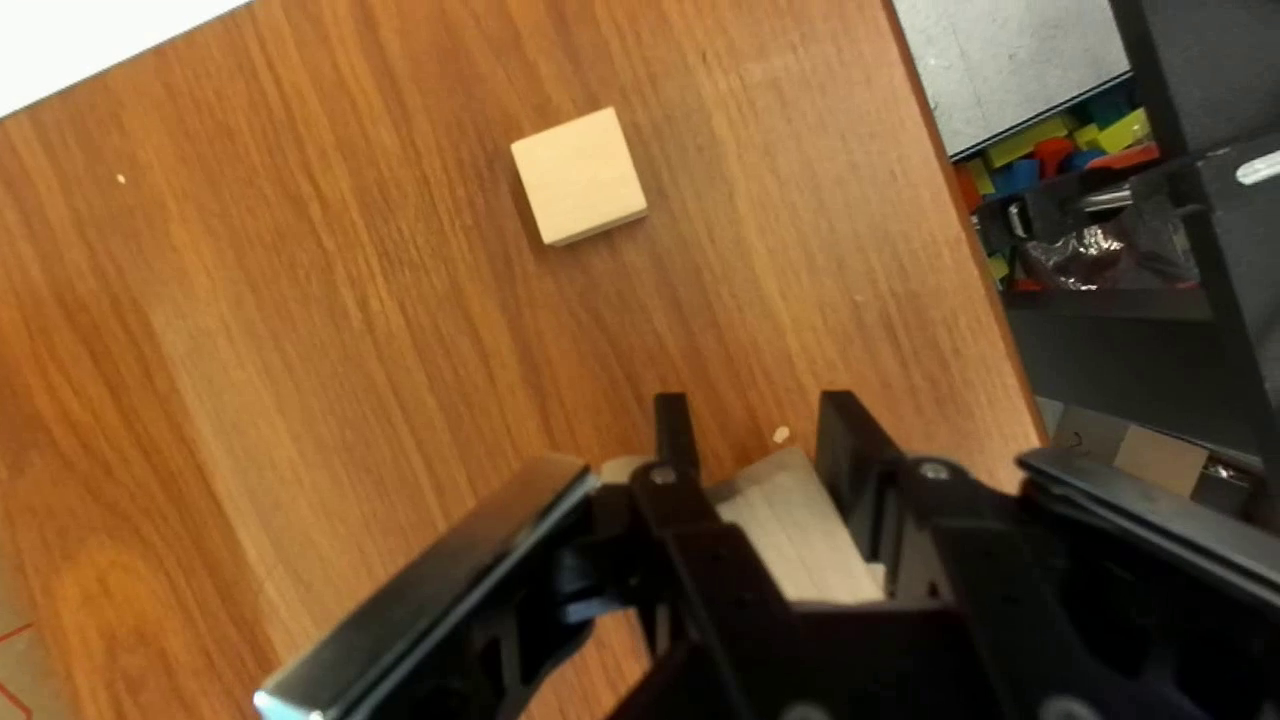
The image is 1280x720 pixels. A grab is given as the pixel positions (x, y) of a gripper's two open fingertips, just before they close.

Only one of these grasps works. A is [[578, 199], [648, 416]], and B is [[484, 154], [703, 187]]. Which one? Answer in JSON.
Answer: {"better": "B", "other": "finger_hits_object"}

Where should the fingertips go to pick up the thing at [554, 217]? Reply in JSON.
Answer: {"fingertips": [[510, 217], [671, 160]]}

